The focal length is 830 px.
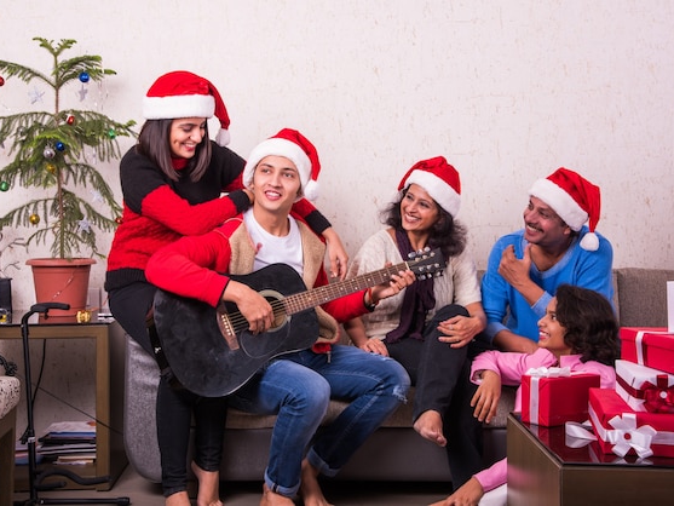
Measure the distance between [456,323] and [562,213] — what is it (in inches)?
22.2

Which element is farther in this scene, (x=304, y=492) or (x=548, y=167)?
(x=548, y=167)

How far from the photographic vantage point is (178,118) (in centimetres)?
246

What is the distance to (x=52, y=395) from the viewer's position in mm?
3190

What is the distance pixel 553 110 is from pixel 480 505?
1.73 meters

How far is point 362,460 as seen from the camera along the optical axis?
253cm

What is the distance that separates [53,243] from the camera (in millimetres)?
2960

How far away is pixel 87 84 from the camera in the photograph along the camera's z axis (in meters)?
3.17

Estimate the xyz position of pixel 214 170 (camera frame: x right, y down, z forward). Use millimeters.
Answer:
(-389, -264, 2630)

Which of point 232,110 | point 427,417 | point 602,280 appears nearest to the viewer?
point 427,417

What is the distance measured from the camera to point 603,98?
3.28 meters

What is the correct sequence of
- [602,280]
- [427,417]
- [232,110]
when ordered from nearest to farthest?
[427,417]
[602,280]
[232,110]

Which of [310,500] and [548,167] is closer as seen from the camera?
[310,500]

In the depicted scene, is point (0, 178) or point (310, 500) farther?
point (0, 178)

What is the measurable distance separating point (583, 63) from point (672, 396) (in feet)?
7.11

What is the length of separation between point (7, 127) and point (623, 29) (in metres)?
2.38

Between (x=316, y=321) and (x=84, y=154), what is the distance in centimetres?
136

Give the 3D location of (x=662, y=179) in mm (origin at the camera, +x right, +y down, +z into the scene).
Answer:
(1298, -292, 3317)

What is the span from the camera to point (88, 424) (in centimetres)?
293

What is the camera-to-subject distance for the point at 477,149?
326cm

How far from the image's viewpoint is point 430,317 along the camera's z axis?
106 inches

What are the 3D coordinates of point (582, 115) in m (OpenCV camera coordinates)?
(0.97, -0.54, 3.27)

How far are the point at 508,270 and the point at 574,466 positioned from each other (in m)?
1.39
